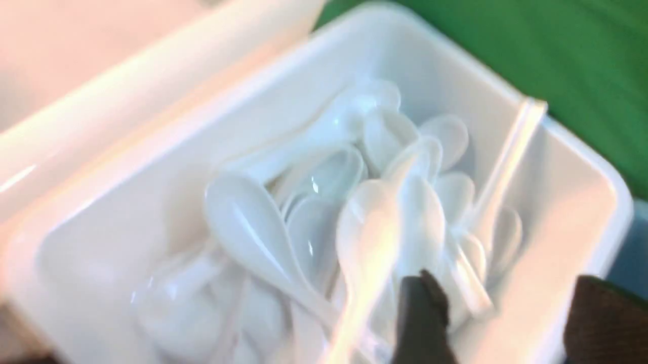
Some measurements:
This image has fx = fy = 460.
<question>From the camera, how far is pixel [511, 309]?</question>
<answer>About 27.5 cm</answer>
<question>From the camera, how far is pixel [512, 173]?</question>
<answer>About 30.6 cm</answer>
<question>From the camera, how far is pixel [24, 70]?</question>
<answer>About 32.5 cm</answer>
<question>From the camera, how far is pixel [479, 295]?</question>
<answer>About 27.9 cm</answer>
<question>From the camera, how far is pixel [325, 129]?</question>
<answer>About 31.2 cm</answer>
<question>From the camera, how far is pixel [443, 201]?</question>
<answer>About 30.1 cm</answer>
